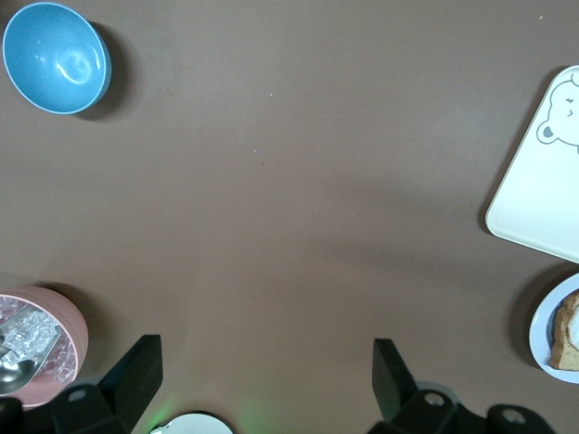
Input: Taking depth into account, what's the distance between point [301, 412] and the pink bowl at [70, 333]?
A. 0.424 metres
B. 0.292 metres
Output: A.
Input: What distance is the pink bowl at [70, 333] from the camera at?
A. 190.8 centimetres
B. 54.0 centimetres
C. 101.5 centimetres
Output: B.
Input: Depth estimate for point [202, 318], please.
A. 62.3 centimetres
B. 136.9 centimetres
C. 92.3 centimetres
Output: A.
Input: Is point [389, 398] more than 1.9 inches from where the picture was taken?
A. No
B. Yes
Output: B.
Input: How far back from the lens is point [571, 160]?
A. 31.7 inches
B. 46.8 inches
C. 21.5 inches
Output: C.
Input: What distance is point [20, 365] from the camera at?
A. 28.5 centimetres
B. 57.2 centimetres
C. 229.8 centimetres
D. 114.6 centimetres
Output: B.
